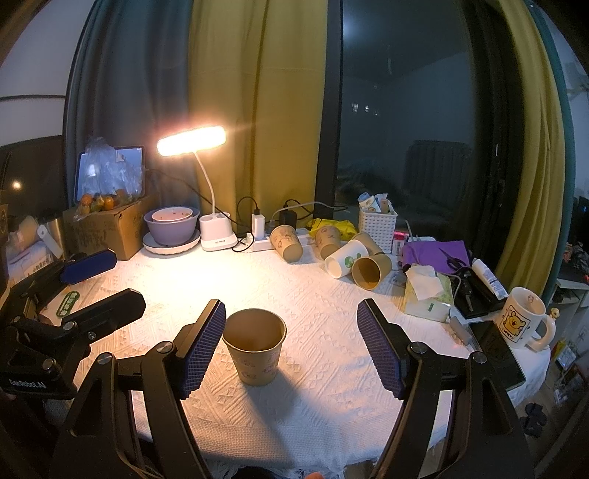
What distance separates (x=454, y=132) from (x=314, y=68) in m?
0.688

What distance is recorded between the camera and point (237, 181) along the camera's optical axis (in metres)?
0.608

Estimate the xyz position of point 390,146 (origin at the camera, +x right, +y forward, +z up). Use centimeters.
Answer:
(34.0, 67.5, 32.5)

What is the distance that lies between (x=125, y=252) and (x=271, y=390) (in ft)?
1.606

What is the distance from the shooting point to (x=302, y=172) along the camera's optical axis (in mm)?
614

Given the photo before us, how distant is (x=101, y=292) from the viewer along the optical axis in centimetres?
35.1

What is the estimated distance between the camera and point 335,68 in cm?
54.0

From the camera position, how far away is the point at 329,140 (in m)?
0.630

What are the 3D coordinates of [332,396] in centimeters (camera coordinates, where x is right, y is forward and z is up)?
(5.1, 23.2, -19.2)

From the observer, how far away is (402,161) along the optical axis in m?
0.704

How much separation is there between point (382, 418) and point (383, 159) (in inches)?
28.49

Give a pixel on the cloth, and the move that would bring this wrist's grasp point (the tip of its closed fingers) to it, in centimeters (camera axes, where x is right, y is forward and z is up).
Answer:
[295, 424], offset (0.3, 6.6, -17.0)

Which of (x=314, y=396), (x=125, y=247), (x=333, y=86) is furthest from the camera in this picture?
(x=333, y=86)

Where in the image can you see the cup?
[255, 346]

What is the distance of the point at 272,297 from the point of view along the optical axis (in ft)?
1.400

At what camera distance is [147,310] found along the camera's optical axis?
1.126 ft

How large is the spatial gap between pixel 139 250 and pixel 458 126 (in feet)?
4.252

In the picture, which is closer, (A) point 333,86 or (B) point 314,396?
(B) point 314,396

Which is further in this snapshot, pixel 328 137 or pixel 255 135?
pixel 328 137
